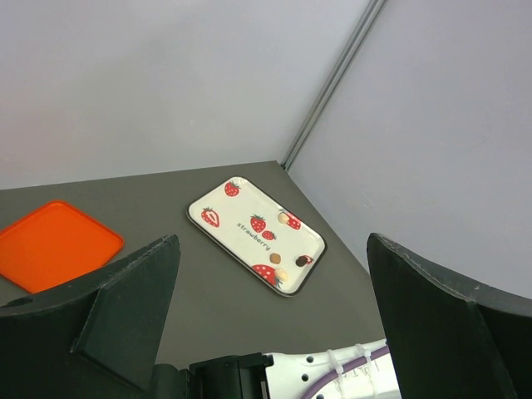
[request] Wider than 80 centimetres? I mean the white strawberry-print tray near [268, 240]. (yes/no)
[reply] No
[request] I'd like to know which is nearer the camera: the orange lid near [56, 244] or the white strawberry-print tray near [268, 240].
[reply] orange lid
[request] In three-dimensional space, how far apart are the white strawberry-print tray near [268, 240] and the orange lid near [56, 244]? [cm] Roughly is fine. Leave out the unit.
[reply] 49
